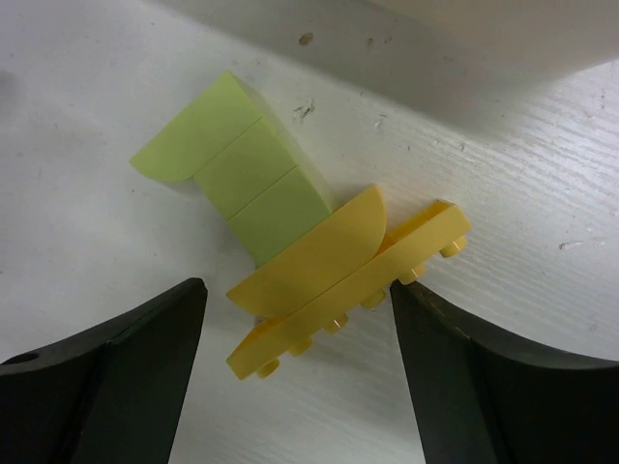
Q1. Checking alignment with the green brick at [256, 159]: does the arm go left or right?
A1. left

Q2. Compared with the jaws, is the light green lego at [222, 111] on the left or the right?
A2. left

Q3. How much distance separates the camera from the light green lego at [222, 111], in centimetres? Leave out the unit.
A3. 12.0

Q4. How far is the green brick at [256, 159] beyond where the jaws currently end, along the gripper axis, in centimetres? Leave out the unit.
A4. 1.5

